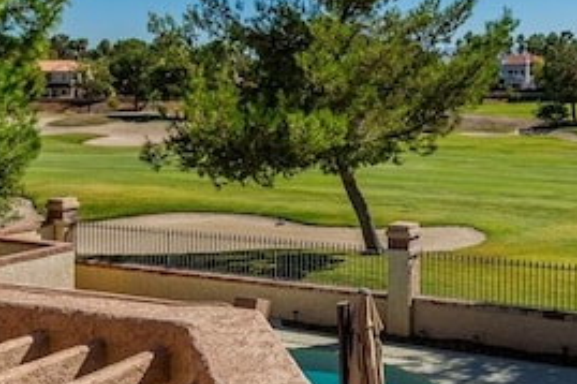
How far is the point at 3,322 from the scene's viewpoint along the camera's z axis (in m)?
6.32

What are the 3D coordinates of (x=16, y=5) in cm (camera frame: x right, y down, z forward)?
(-497, -347, 1680)

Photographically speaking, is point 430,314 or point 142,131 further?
point 142,131

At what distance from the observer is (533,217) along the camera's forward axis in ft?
103

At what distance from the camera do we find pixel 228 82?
74.7ft

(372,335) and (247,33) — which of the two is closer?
(372,335)

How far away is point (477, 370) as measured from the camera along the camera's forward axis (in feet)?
50.1

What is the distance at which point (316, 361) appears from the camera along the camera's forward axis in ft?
55.6

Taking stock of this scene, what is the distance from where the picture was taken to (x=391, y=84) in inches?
919

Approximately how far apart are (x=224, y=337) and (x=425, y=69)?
18589mm

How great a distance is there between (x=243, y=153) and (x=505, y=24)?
779 cm

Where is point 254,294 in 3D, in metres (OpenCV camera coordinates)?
(-0.68, 2.16, 18.84)

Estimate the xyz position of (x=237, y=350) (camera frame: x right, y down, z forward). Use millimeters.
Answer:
(-291, 940, 5336)

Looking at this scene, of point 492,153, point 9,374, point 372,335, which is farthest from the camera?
point 492,153

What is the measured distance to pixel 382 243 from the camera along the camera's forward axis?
2694cm

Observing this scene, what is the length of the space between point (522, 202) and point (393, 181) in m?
10.1

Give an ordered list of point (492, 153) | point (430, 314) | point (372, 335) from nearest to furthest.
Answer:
point (372, 335) < point (430, 314) < point (492, 153)

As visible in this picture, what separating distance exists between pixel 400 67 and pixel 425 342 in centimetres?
859

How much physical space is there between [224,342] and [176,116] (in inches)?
757

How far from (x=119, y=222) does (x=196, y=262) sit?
9.38 m

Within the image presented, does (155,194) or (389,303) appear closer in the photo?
(389,303)

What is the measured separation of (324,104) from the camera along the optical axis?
73.4 ft

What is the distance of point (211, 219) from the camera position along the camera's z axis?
1291 inches
